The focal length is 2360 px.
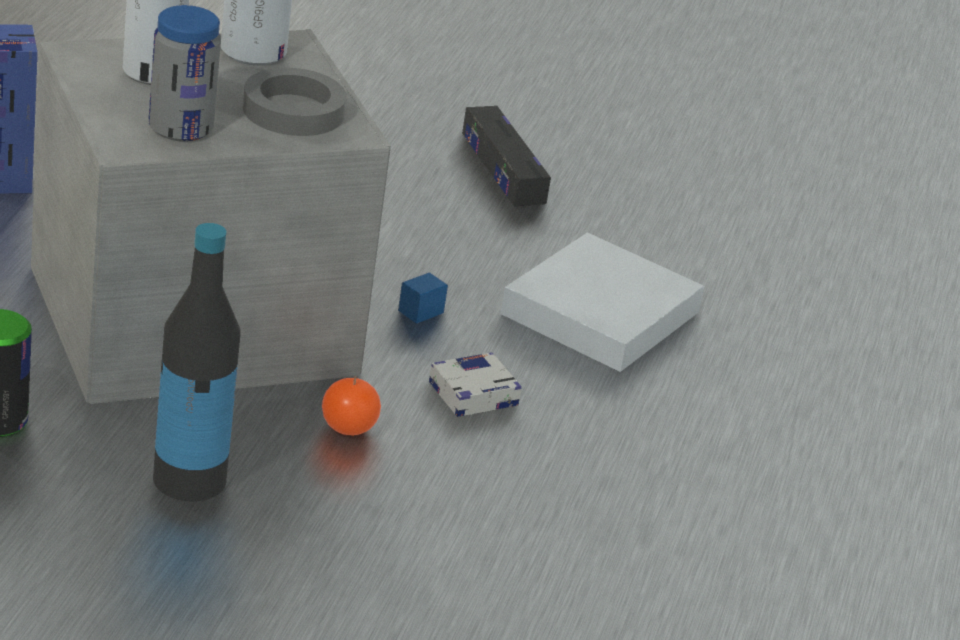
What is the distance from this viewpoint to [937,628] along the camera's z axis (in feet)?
7.900

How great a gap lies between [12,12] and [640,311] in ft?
3.527

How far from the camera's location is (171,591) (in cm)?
229.4

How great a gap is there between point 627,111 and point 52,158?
38.76 inches

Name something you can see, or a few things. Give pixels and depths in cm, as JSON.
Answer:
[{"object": "box", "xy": [506, 156], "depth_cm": 304.9}]

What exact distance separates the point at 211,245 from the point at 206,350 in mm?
109

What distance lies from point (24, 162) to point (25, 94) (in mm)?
93

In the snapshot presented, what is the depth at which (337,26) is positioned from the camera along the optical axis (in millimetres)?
3397

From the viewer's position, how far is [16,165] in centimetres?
286.3

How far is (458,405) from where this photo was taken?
2601mm

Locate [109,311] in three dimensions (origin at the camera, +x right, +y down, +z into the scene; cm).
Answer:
(-38.9, -0.9, 248.0)

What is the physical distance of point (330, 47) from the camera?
333.7 cm

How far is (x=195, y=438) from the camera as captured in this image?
2.375 metres

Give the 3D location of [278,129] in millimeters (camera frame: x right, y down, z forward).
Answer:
(-213, -201, 2489)

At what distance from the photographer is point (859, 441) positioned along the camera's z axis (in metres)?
2.677

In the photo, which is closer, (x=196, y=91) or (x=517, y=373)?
(x=196, y=91)

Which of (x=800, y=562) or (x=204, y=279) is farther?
(x=800, y=562)

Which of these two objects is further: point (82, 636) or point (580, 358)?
point (580, 358)
